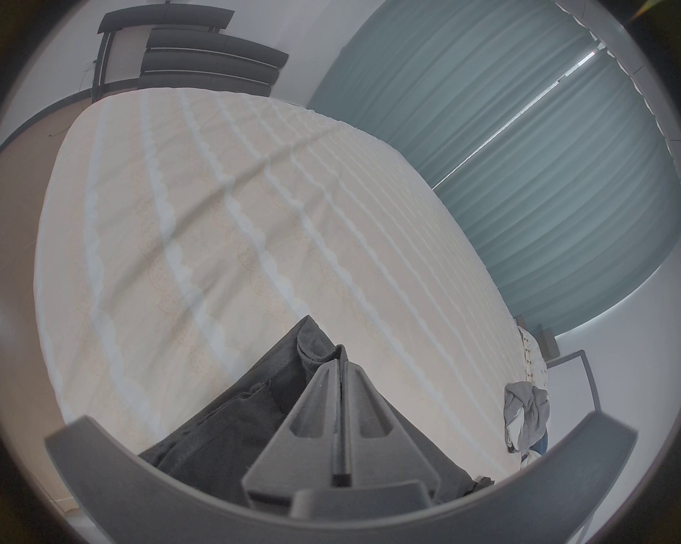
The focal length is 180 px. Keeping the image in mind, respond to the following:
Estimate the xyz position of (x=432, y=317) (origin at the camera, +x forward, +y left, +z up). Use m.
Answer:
(0.307, -0.170, -0.083)

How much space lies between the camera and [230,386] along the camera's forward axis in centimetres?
11.1

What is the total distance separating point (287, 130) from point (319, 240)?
31.2cm

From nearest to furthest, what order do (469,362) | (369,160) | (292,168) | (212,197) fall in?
(212,197), (292,168), (469,362), (369,160)

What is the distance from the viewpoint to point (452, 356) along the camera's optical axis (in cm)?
29.0

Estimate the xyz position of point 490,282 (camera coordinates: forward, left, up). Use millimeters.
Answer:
(851, -848, -56)

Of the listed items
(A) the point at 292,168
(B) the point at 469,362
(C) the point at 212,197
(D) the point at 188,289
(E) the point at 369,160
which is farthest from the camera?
(E) the point at 369,160

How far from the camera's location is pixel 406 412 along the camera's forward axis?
0.599 feet

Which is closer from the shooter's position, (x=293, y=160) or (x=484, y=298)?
(x=293, y=160)

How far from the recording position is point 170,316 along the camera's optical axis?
105 millimetres

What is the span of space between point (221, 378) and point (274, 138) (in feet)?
1.282

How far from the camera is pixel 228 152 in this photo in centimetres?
21.5

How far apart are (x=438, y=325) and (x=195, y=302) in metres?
0.357

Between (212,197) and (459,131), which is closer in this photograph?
(212,197)

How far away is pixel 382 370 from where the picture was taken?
0.195 m

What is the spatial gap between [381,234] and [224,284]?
27.2 cm

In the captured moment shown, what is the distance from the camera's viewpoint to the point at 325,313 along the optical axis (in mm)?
190

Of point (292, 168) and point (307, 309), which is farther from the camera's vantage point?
point (292, 168)

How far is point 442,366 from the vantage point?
0.261m

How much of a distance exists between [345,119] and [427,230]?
1.718 m

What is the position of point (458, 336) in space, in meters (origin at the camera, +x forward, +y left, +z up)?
(0.335, -0.253, -0.137)

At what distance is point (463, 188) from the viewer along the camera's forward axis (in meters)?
1.155

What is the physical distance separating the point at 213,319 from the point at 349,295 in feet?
0.478
